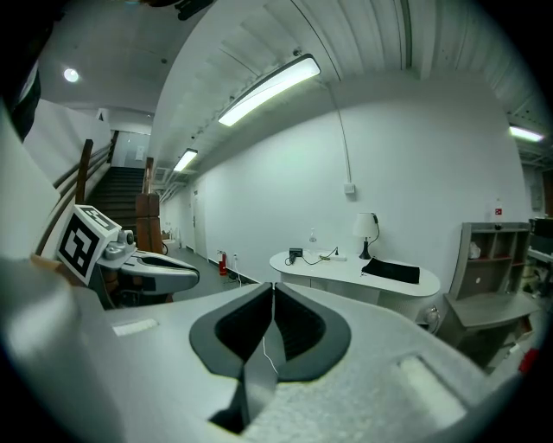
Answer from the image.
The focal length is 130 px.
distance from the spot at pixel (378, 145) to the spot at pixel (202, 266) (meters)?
That's roughly 3.508 m.
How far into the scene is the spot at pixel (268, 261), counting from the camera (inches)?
Roughly 66.6 in.
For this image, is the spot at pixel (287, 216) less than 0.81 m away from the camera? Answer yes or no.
No.
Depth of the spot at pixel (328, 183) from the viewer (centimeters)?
Depth: 115.8 cm.
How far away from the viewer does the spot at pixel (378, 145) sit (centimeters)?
The spot at pixel (378, 145) sits about 84.7 cm away.
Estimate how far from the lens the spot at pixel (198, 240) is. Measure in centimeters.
That's 326.1 cm.
